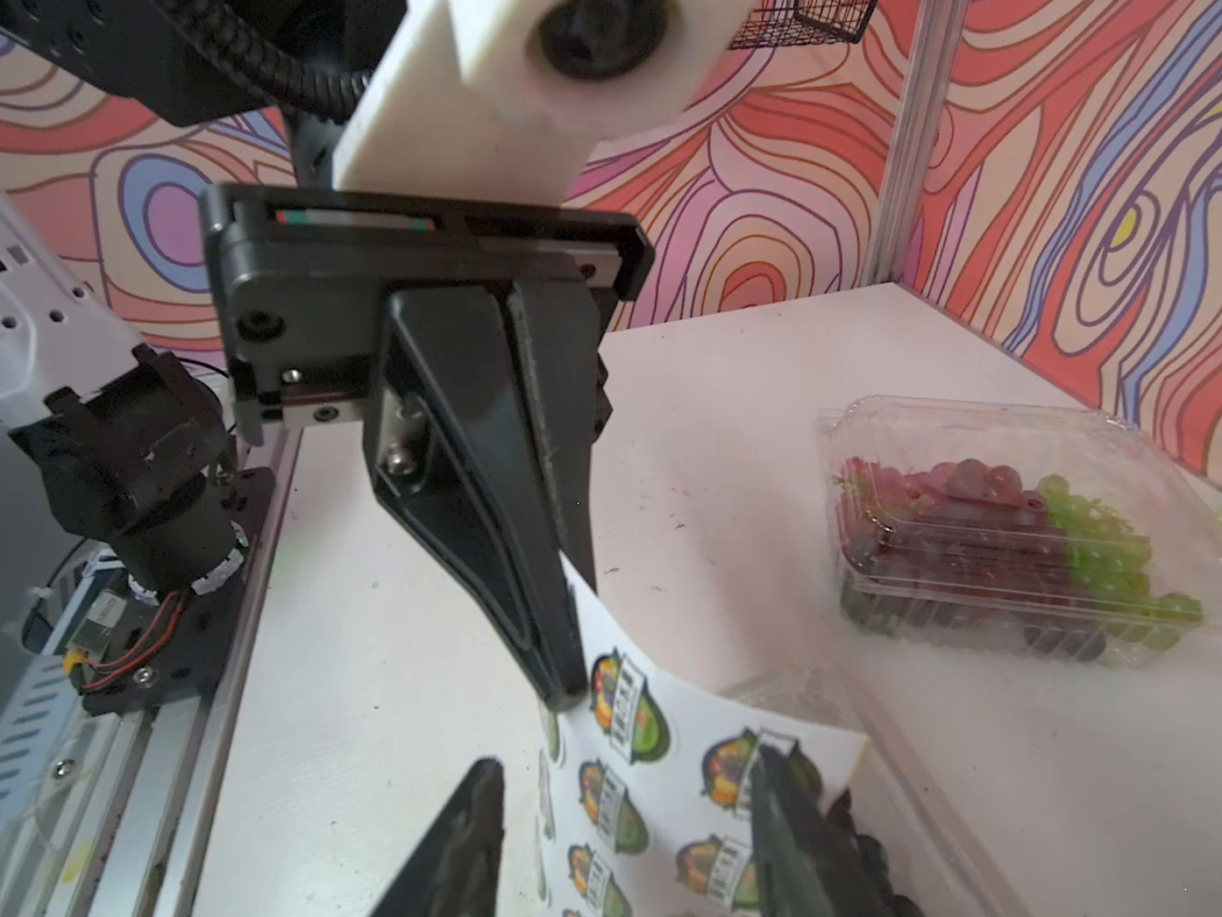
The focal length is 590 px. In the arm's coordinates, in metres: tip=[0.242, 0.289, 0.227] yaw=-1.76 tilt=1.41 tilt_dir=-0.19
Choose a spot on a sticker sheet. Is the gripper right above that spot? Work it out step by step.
Sticker sheet: at (645, 832)
Going straight down, the gripper lands at: (631, 879)
Offset right in the image ~ 0.002 m
Offset up in the image ~ 0.004 m
Image right, in the arm's axes = (cos(yaw), sin(yaw)) = (cos(-1.76), sin(-1.76)) = (-0.188, -0.982)
Image up, in the arm's axes = (-sin(yaw), cos(yaw)) = (0.982, -0.188)
Move = offset right * image right + offset up * image up = 0.002 * (-0.188, -0.982) + 0.004 * (0.982, -0.188) = (0.004, -0.003) m
Target = tip + move = (0.242, 0.289) + (0.004, -0.003) = (0.246, 0.286) m
Distance to move = sqrt(0.004**2 + (-0.003)**2) = 0.005 m
Lined up (within 0.02 m)? 0.005 < 0.02, so yes
